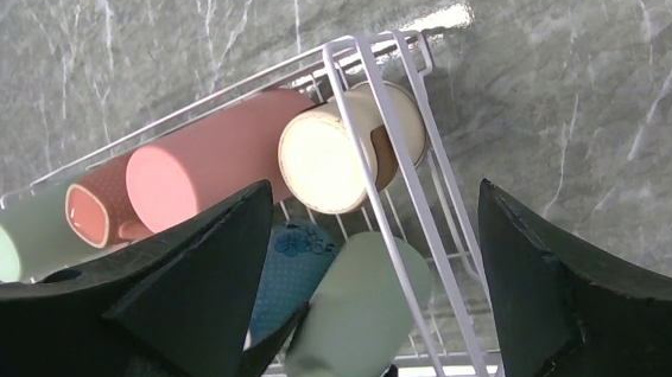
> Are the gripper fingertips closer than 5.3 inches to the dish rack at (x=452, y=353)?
Nope
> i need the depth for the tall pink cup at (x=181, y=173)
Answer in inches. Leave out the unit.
10
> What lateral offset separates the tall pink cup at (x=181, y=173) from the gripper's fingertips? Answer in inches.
left: 4
